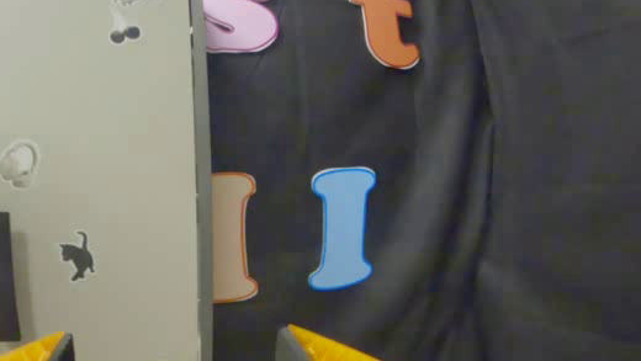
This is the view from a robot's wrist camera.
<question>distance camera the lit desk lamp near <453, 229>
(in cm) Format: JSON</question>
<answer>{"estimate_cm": null}</answer>
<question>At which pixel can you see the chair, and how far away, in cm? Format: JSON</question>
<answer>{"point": null, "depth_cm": null}</answer>
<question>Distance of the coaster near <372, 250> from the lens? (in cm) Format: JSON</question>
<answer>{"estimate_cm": null}</answer>
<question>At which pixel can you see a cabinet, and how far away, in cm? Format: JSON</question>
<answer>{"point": [69, 213], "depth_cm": 35.6}</answer>
